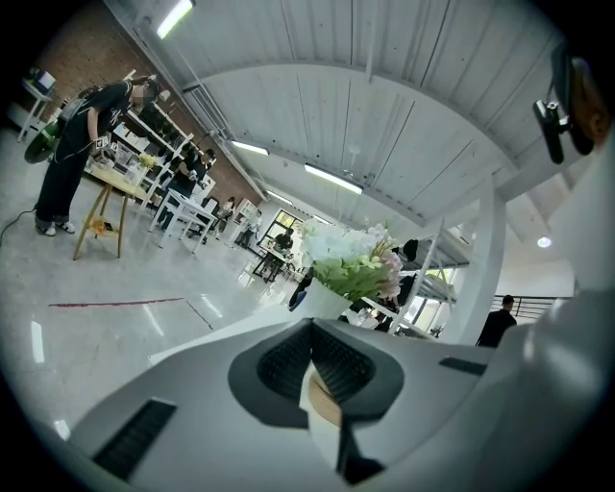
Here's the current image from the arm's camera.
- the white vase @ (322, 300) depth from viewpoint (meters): 0.2
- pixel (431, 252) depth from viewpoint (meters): 1.0
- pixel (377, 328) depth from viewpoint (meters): 1.1
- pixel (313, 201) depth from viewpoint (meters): 4.6
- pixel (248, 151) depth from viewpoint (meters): 3.7
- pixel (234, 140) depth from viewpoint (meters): 2.9
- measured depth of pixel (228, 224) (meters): 4.6
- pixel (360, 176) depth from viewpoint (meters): 2.5
